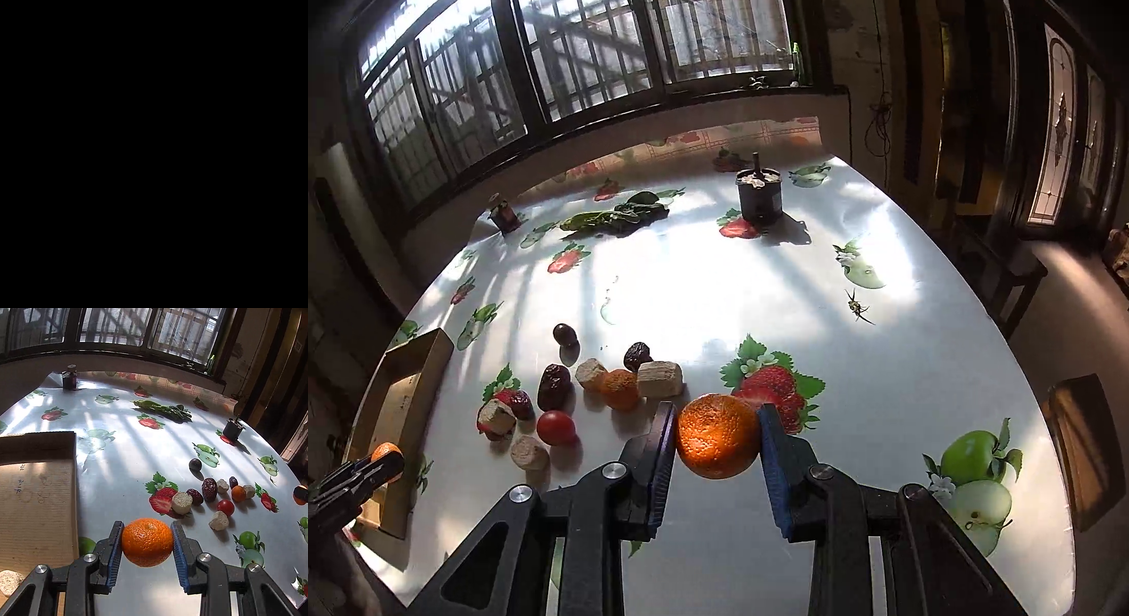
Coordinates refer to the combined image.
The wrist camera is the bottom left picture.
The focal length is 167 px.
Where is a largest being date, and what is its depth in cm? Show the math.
Position in the image: (209, 485)
Endpoints: (208, 477), (210, 502)
Apparent size = √((210 - 208)² + (502 - 477)²) = 25 px
True size ≈ 4.4 cm
Distance from the camera = focal length × true size / apparent size = 167 × 4.4 / 25 = 29.4 cm
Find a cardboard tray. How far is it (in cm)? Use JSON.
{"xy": [15, 494], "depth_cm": 19.3}
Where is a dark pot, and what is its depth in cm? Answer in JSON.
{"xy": [232, 429], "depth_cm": 48.7}
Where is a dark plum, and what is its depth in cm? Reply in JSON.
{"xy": [195, 464], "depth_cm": 31.9}
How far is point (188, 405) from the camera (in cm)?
63.4
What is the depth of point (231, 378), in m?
1.188
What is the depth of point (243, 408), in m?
1.320
